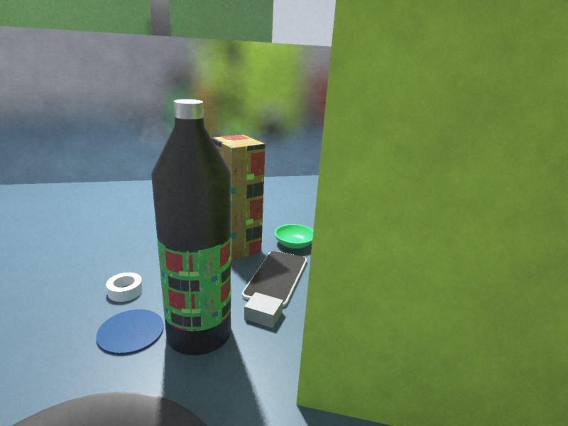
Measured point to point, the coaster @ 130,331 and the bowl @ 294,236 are 38 centimeters apart.
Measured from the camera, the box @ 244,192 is 66 centimeters away.
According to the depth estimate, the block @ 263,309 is 54 centimeters from the camera.
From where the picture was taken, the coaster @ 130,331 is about 51 centimeters away.
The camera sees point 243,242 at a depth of 70 centimeters.
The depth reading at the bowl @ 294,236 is 79 centimeters.
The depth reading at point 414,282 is 34 centimeters.
